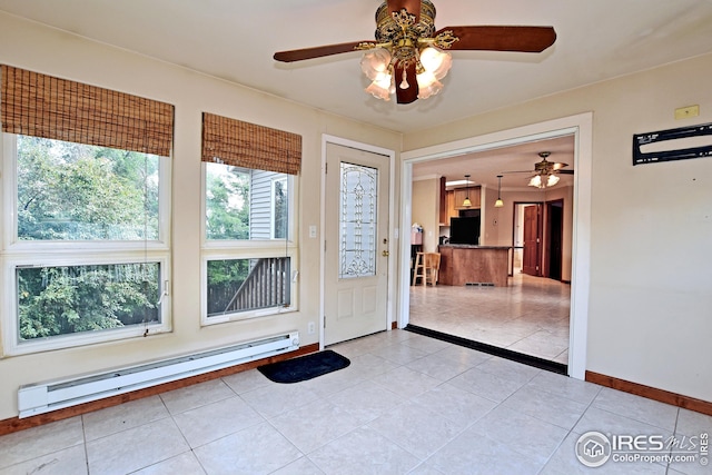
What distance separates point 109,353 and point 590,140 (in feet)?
13.0

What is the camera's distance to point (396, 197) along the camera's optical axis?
4.20m

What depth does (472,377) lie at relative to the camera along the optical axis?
9.32 feet

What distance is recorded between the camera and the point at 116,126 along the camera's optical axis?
7.58ft

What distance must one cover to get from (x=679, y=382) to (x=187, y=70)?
14.0 feet

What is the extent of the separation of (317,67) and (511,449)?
2.81 meters

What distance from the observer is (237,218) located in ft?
9.73

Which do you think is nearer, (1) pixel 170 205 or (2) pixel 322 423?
(2) pixel 322 423

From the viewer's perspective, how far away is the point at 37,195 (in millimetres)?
2131

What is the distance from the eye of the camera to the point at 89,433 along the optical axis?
2004 mm

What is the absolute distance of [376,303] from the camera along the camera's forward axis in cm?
406

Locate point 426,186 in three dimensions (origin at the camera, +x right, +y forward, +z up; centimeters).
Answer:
(170, 816, 123)

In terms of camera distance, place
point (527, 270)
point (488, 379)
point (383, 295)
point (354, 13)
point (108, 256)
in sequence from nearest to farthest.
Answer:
point (354, 13) < point (108, 256) < point (488, 379) < point (383, 295) < point (527, 270)

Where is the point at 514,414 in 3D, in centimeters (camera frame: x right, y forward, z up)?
(106, 227, -119)

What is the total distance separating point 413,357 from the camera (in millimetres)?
3287

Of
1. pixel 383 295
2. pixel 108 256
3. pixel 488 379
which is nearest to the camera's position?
pixel 108 256

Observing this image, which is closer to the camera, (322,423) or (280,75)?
(322,423)

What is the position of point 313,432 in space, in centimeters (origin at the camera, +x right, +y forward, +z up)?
(-26, 205, -118)

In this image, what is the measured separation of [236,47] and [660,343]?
12.1ft

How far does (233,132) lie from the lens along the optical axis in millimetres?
2846

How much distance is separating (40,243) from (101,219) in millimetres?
347

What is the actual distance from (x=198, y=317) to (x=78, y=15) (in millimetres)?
2106
